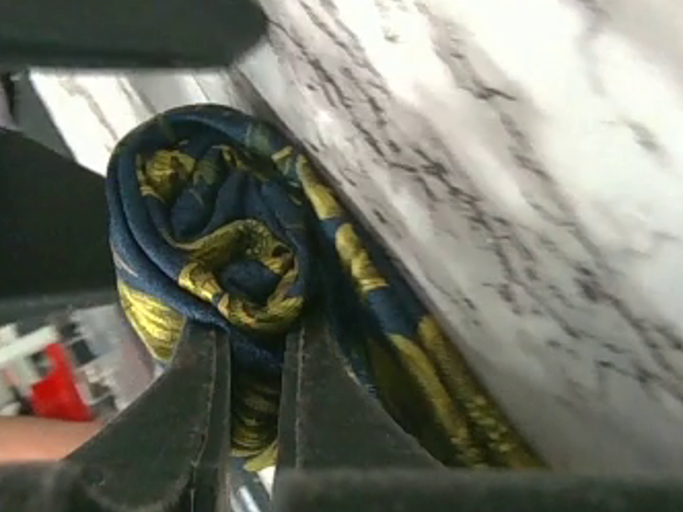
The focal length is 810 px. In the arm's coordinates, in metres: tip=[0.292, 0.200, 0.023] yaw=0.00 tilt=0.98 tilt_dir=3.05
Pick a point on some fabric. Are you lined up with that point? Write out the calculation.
Fabric: at (231, 237)
Where the gripper would land if lowered vertically: (349, 282)
Gap right in the image ≈ -0.008 m
Gap up in the image ≈ 0.017 m
Image right, in the arm's axes = (cos(yaw), sin(yaw)) = (cos(0.00), sin(0.00)) = (1.000, 0.000)
Image up, in the arm's axes = (-sin(yaw), cos(yaw)) = (0.000, 1.000)
Move = gap right * image right + gap up * image up = -0.008 * (1.000, 0.000) + 0.017 * (0.000, 1.000) = (-0.008, 0.017) m
Goal = tip + move = (0.292, 0.200) + (-0.008, 0.017) = (0.284, 0.217) m
Distance to move = sqrt((-0.008)^2 + 0.017^2) = 0.019 m
Lined up (within 0.02 m)? 0.019 < 0.02, so yes
